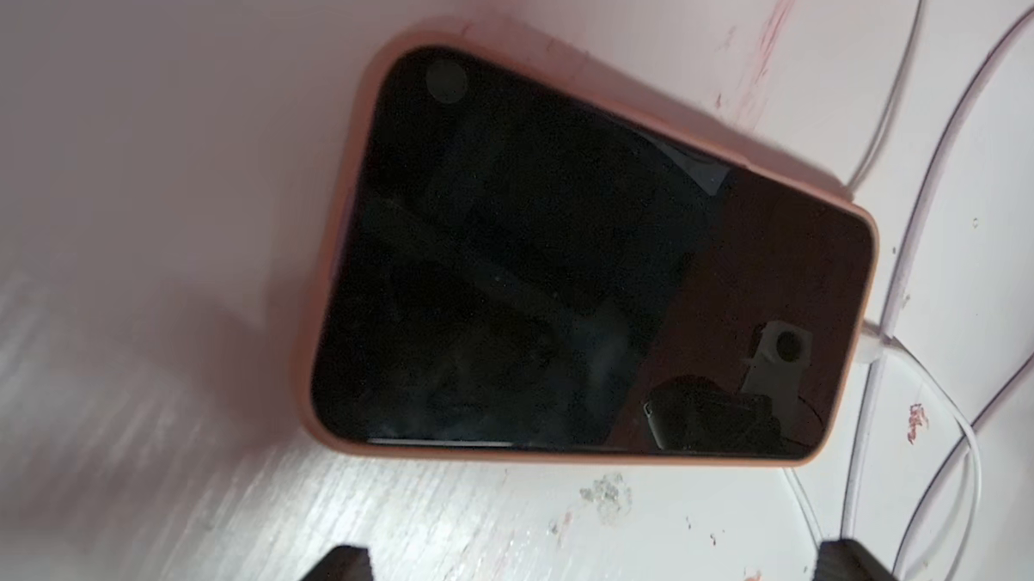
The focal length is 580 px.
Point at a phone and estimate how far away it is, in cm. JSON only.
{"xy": [579, 267], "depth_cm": 12.9}
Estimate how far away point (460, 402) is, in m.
0.12
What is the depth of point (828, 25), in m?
0.17
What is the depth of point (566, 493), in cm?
14.8
